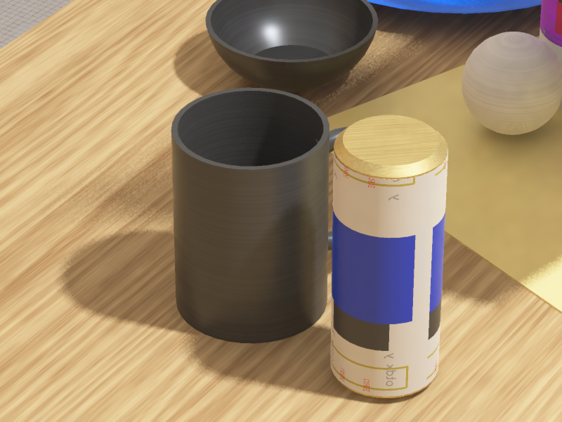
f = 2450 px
Seen from the camera, the can at (387, 255) lies at a depth of 114 cm.
Seen from the camera, the ball at (512, 83) lies at a depth of 136 cm.
Seen from the camera, the mug at (251, 214) lies at a depth of 118 cm.
